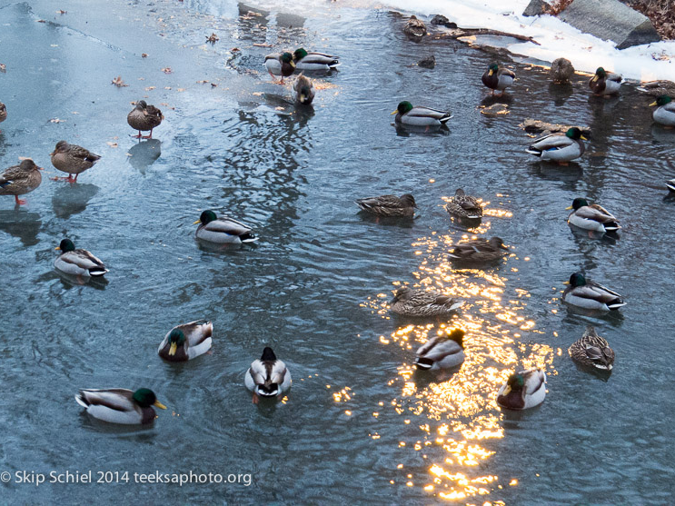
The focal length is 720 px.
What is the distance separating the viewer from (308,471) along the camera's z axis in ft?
18.2

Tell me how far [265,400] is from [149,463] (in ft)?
3.77

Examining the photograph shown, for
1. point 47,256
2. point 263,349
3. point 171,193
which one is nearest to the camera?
point 263,349

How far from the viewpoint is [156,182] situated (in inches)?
400

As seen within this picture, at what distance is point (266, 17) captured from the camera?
18.6 meters

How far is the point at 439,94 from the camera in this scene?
13971 mm

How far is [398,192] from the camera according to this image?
10171 mm

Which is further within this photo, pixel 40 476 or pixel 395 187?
pixel 395 187

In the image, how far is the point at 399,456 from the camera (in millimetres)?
5706

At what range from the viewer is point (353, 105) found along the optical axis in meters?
13.3

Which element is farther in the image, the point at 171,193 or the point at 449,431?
the point at 171,193

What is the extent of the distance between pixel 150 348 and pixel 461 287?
3457 millimetres

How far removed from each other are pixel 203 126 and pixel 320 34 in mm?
6601

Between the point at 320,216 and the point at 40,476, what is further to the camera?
the point at 320,216

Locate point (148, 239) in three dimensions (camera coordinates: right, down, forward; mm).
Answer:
(-2304, -166, 8760)

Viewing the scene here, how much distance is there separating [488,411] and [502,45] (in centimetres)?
1294

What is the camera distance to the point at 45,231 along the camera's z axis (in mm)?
8954

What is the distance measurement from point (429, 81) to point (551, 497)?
10.6 m

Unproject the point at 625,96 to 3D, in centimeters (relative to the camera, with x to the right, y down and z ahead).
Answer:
(587, -318, 1452)

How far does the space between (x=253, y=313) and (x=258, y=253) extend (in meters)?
1.30

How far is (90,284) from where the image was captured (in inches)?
311

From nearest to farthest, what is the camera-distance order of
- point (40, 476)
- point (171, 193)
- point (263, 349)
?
point (40, 476) → point (263, 349) → point (171, 193)

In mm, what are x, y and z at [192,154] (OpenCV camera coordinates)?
(-2237, -1511, 11048)
